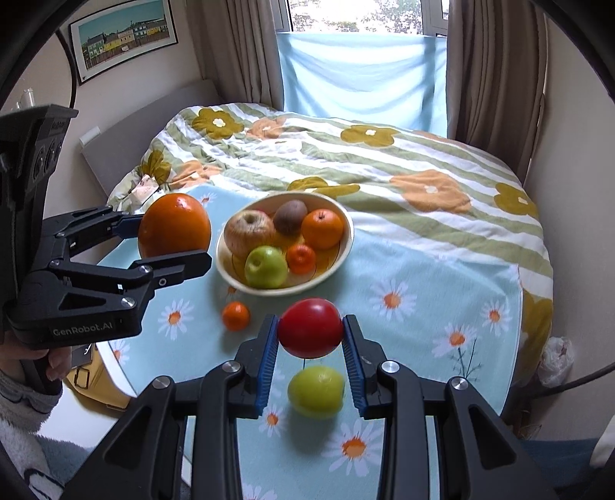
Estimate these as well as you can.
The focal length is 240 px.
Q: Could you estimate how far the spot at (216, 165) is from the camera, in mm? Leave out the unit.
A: 993
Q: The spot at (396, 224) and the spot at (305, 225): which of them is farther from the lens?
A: spot at (396, 224)
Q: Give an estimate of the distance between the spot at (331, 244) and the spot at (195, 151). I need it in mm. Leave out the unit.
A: 1087
